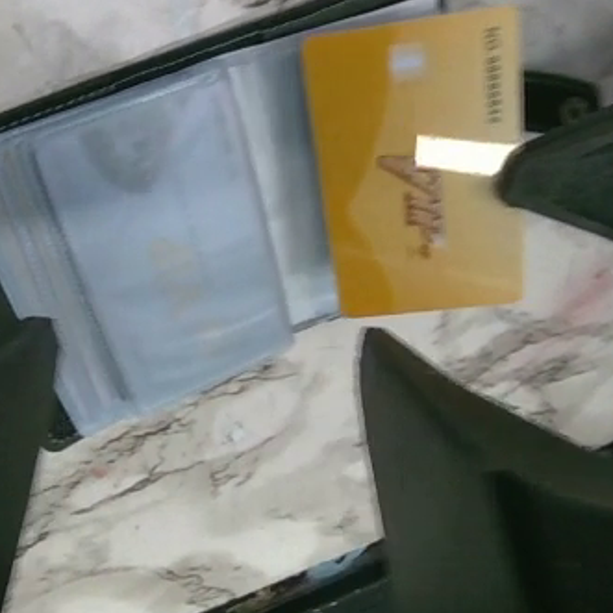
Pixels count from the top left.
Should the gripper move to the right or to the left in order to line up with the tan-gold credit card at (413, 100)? right
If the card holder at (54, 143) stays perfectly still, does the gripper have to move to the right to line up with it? No
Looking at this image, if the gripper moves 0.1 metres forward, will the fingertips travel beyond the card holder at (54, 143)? Yes
